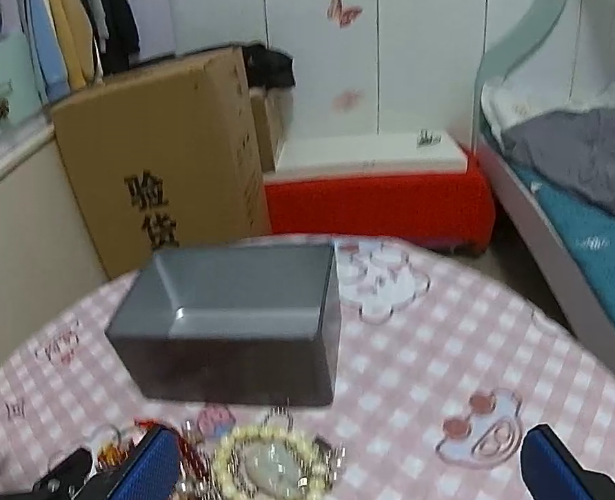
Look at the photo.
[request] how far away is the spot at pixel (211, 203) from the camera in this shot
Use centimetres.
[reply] It's roughly 101.8 cm from the lens.
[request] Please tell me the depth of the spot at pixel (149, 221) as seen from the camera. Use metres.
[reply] Approximately 1.041 m.
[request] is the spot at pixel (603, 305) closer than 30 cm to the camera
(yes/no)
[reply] No.
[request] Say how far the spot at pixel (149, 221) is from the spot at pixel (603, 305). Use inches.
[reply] They're about 41.8 in apart.
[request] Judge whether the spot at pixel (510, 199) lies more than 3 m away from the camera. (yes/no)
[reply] No.
